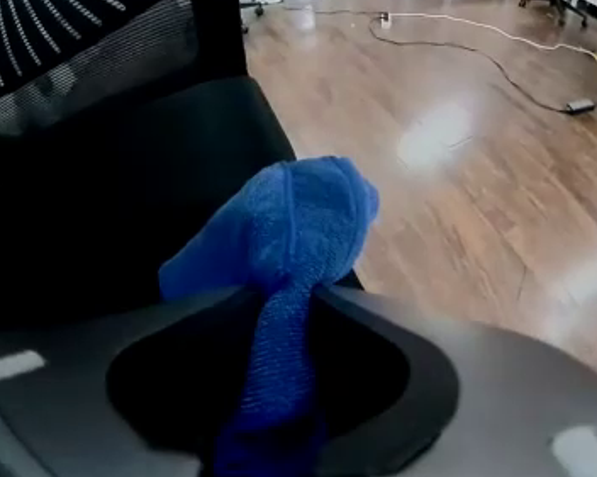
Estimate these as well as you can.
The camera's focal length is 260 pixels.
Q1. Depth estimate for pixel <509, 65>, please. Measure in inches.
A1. Around 34.6 inches.

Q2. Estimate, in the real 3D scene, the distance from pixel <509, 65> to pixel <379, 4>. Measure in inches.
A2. approx 42.8 inches

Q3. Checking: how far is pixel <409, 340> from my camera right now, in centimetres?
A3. The depth is 6.8 centimetres.

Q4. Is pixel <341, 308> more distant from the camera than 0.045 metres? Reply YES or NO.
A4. YES

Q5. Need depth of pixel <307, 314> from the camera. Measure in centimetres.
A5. Approximately 10.9 centimetres.

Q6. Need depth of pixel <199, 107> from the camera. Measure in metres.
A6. That's 0.251 metres.

